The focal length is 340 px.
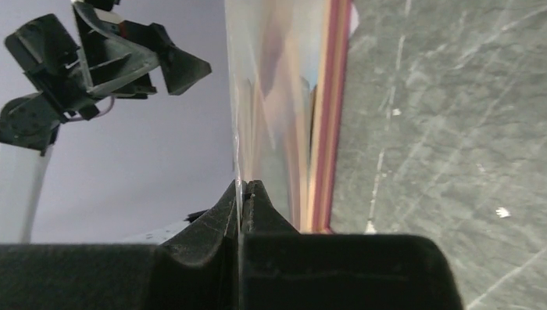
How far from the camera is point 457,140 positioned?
0.238 meters

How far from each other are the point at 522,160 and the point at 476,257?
7.6 centimetres

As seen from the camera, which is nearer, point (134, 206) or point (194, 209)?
point (134, 206)

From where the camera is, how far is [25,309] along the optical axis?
29 millimetres

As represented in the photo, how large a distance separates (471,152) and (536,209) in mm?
50

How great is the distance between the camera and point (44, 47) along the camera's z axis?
39.7 centimetres

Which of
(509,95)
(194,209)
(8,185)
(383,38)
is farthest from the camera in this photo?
(194,209)

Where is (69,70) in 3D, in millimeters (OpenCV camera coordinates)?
(-263, -108, 421)

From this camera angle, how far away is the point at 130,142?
75.5 cm

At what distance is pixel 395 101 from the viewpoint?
29.3 cm

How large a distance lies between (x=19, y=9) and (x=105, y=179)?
37.7 cm

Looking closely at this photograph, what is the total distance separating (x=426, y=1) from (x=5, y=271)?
0.935 feet

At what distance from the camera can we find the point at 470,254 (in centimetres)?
24.1

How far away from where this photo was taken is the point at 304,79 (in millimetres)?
438

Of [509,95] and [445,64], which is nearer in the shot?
[509,95]

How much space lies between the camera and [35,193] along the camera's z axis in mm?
446

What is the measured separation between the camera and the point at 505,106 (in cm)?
20.4

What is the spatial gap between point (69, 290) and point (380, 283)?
0.028 meters

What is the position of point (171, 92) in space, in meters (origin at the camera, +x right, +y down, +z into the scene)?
(-0.135, -0.082, 0.438)

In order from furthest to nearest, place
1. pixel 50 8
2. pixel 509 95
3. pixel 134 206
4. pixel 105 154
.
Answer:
pixel 134 206 → pixel 105 154 → pixel 50 8 → pixel 509 95

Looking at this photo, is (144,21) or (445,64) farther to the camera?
(144,21)

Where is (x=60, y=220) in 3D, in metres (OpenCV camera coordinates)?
(-0.495, 0.151, 0.769)

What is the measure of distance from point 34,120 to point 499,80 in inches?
19.01
